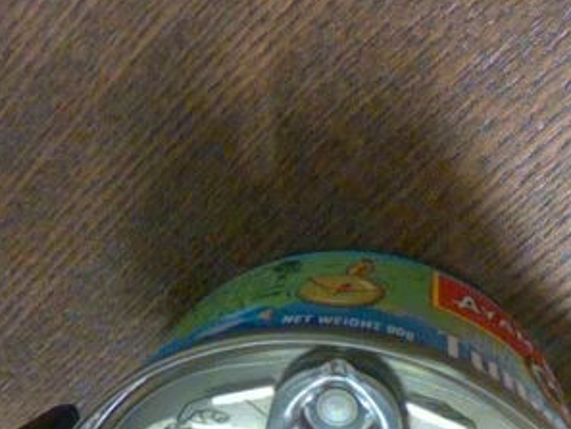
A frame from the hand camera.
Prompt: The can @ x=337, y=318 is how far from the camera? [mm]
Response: 74 mm

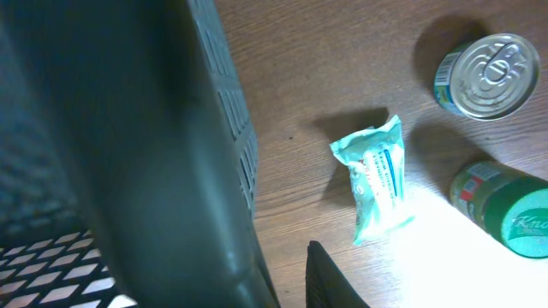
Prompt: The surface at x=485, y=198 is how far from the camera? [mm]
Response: 251 mm

